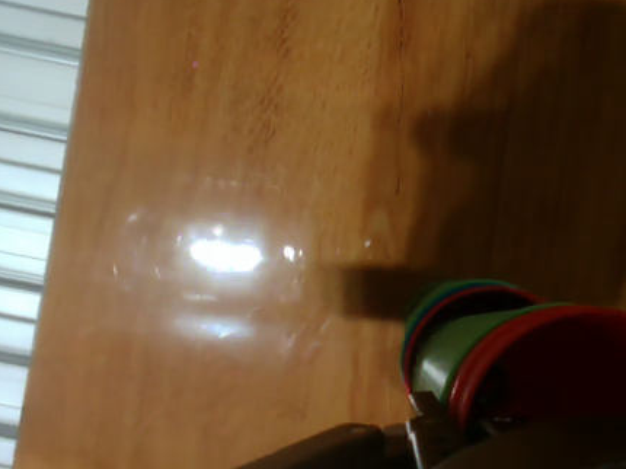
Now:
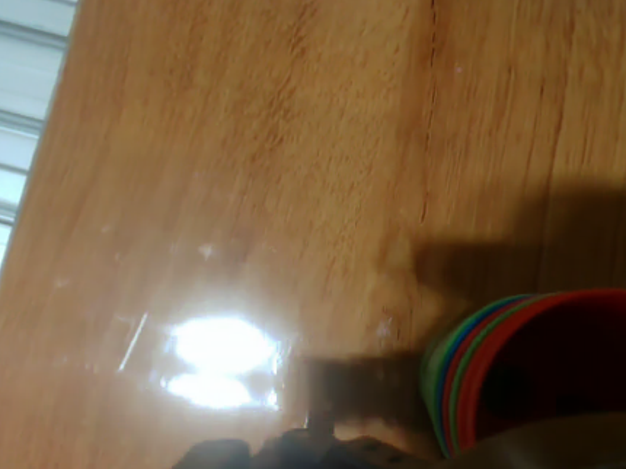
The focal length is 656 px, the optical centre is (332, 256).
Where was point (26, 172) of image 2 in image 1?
[59, 173]
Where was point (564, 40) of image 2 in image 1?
[514, 27]
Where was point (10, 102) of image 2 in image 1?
[38, 111]
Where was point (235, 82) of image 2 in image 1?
[230, 82]
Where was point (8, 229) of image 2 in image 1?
[49, 221]
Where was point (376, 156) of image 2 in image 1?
[355, 141]
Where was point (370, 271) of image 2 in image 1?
[355, 240]
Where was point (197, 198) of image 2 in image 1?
[206, 186]
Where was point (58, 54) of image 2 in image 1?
[75, 66]
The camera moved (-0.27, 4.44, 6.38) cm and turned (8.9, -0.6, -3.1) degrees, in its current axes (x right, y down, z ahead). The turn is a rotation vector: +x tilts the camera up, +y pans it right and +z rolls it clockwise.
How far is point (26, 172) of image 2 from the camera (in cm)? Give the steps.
Same point in image 1: (59, 173)
Lens distortion: small
Corrected for the turn = (59, 173) rotated by (-8.9, 0.6, 3.1) degrees = (72, 261)
Parallax in y = 261 − 172 = 89 px
Pixels from centre = 261 − 256 = 5 px
Depth = (focal length × move down − pixels from centre × move ahead) ÷ parallax = (656 × 4.44 − 5 × 6.38) ÷ 89 = (2912.64 − 31.9) ÷ 89 = 2880.74 ÷ 89 = 32.4 cm
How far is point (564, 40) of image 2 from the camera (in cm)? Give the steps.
Same point in image 1: (514, 27)
Lens distortion: small
Corrected for the turn = (514, 27) rotated by (-8.9, 0.6, 3.1) degrees = (523, 146)
Parallax in y = 146 − 40 = 106 px
Pixels from centre = 146 − 256 = -110 px
Depth = (focal length × move down − pixels from centre × move ahead) ÷ parallax = (656 × 4.44 − (-110) × 6.38) ÷ 106 = (2912.64 − (-701.8)) ÷ 106 = 3614.44 ÷ 106 = 34.1 cm
